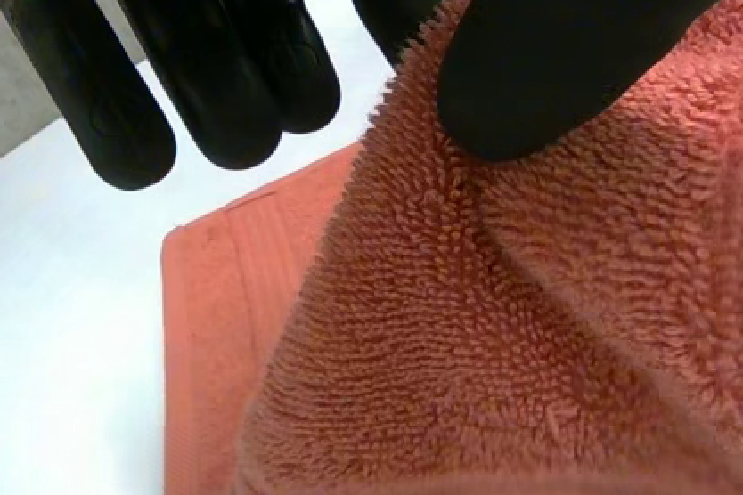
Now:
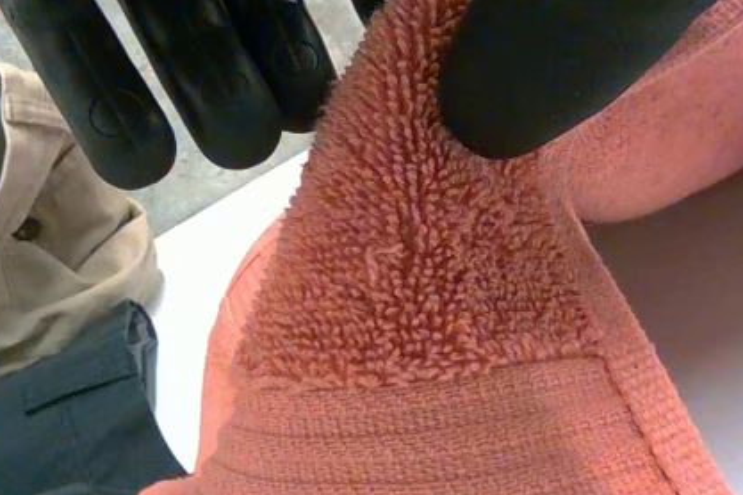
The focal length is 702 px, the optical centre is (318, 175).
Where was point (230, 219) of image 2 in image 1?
out of view
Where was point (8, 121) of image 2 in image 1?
out of view
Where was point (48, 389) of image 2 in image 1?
out of view
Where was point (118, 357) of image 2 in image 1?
out of view
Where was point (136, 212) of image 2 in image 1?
out of view
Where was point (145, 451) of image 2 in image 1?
out of view
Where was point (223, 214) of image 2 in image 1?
out of view
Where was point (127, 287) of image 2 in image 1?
out of view
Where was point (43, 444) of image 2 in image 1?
out of view
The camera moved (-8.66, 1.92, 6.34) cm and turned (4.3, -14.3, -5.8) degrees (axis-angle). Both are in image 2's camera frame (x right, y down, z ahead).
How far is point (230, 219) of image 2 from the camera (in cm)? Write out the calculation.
Match in image 1: out of view, so can't triangulate
Estimated depth: about 60.7 cm
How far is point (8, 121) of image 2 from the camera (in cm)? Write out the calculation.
Match in image 1: out of view, so can't triangulate
Estimated depth: about 34.6 cm
